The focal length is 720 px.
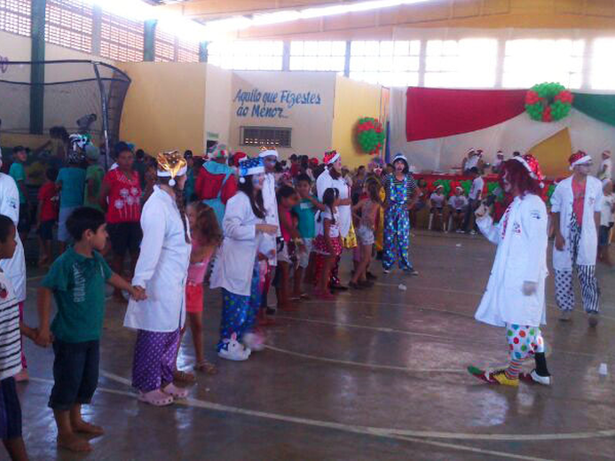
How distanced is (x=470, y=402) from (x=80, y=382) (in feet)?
9.52

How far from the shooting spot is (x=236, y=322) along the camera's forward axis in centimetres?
626

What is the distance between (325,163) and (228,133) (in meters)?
11.6

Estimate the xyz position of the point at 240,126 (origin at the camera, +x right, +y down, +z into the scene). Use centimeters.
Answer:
(-193, -303, 2097)

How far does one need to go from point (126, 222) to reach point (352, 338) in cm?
308

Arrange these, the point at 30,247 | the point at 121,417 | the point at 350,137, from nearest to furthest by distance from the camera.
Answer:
1. the point at 121,417
2. the point at 30,247
3. the point at 350,137

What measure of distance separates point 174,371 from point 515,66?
2629cm

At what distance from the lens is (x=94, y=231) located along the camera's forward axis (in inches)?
161

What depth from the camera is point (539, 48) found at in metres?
28.8

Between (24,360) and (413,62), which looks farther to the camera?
(413,62)

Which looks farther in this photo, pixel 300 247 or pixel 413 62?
pixel 413 62

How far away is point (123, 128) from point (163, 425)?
16.8 meters

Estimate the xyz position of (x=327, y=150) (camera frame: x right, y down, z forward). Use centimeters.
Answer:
(55, -227, 2044)

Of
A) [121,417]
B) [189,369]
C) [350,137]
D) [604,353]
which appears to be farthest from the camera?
[350,137]

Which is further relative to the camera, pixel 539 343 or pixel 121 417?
pixel 539 343

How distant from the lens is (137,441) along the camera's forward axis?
4363mm

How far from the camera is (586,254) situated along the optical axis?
27.3 ft

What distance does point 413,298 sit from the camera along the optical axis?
9.82 m

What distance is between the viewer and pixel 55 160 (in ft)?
36.7

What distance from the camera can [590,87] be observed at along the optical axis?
28.0m

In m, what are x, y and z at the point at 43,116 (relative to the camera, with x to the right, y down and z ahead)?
(-4.72, -2.04, 12.85)

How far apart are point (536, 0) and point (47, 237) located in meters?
24.5

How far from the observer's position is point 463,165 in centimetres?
2438
